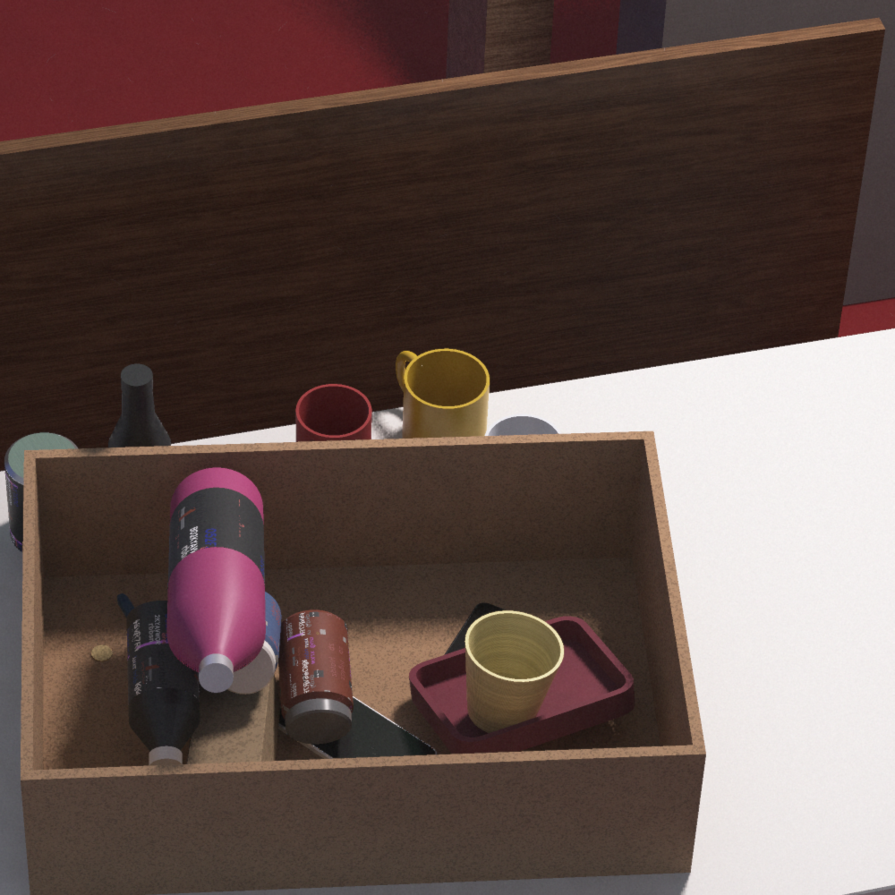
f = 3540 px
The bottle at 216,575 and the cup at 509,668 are 0.3 m apart.
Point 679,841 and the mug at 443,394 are 0.6 m apart.
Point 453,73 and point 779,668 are 2.0 m apart.
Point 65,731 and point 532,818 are 0.5 m apart.
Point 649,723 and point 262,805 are 0.4 m apart.
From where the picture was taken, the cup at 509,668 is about 3.3 m away.
